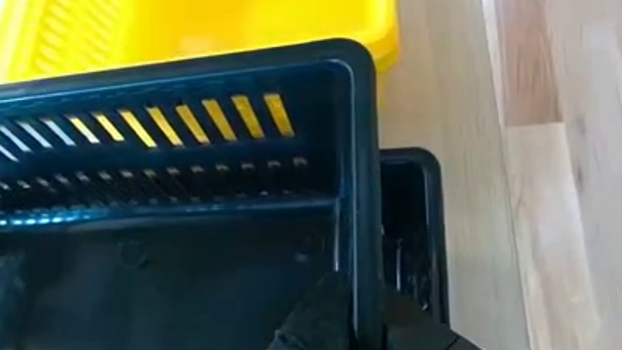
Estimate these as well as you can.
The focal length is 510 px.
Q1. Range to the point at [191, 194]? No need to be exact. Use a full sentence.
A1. The distance from the camera to the point at [191, 194] comes out to 0.18 metres.

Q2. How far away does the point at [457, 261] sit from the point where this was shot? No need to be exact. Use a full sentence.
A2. From the lens, the point at [457, 261] is about 0.33 metres away.

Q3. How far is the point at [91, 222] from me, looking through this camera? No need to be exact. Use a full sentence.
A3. The point at [91, 222] appears at a camera distance of 0.20 metres.

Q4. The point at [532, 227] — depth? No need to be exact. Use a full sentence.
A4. Relative to the camera, the point at [532, 227] sits at a depth of 0.33 metres.

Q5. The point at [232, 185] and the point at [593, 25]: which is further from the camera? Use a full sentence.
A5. Ranking the point at [232, 185] and the point at [593, 25] by depth, the farther comes out as the point at [593, 25].

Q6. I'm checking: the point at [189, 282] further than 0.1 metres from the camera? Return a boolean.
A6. true

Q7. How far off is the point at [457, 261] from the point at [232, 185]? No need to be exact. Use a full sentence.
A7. Between the point at [232, 185] and the point at [457, 261], the distance is 0.21 metres.

